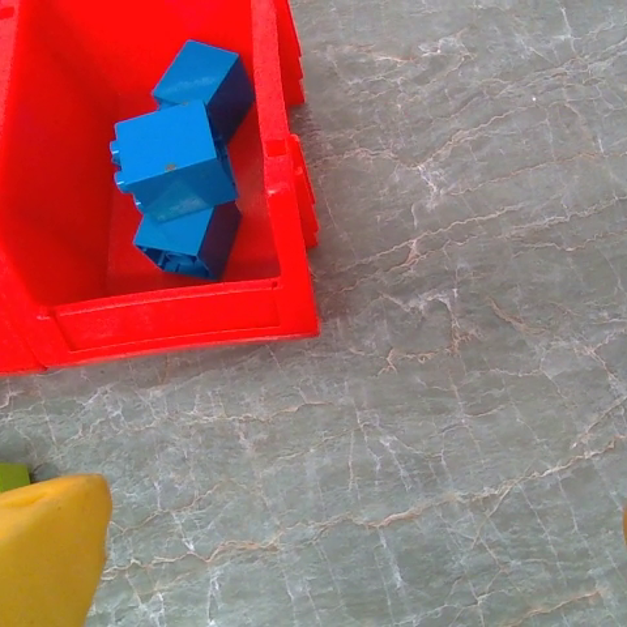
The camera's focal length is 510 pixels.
- Which object is closer to the gripper's fingertips in 3D space, the red three-compartment tray near (45, 72) or the small blue lego near (175, 170)?
- the small blue lego
- Is the claw left of the small blue brick near (204, 72)? (yes/no)
- no
- For moving the small blue lego near (175, 170) to the small blue brick near (204, 72), state the direction in the image: up or down.
- up
- With a forward move of 30cm, do the fingertips end up beyond where they'd be level with the small blue brick near (204, 72)? (yes/no)
- yes
